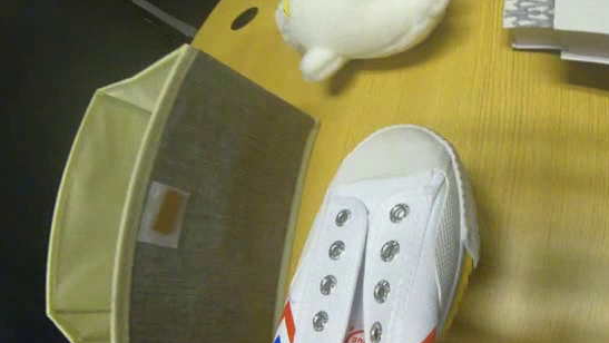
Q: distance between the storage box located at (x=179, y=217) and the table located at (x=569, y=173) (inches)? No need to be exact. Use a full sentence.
The storage box located at (x=179, y=217) and the table located at (x=569, y=173) are 11 inches apart.

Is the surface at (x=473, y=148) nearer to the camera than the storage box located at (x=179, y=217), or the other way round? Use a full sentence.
The storage box located at (x=179, y=217) and the surface at (x=473, y=148) differ in depth, and the closer of them is the storage box located at (x=179, y=217).

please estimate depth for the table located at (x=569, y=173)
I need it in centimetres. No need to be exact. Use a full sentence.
The table located at (x=569, y=173) sits 22 centimetres from the camera.

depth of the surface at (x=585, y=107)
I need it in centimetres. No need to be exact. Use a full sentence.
From where the picture was taken, the surface at (x=585, y=107) is about 23 centimetres away.

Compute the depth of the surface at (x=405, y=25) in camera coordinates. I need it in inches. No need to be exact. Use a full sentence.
Relative to the camera, the surface at (x=405, y=25) sits at a depth of 11 inches.

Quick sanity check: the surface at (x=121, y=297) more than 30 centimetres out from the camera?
no

